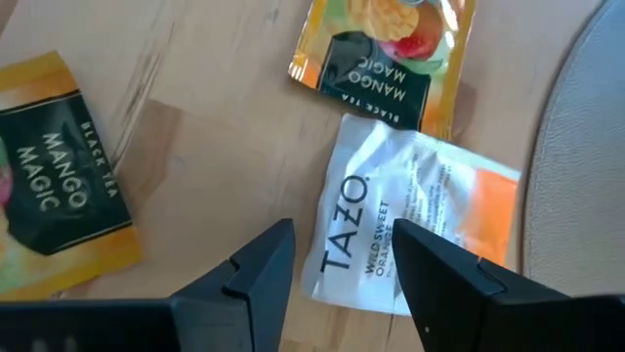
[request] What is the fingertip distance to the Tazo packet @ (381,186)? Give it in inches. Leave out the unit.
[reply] 0.8
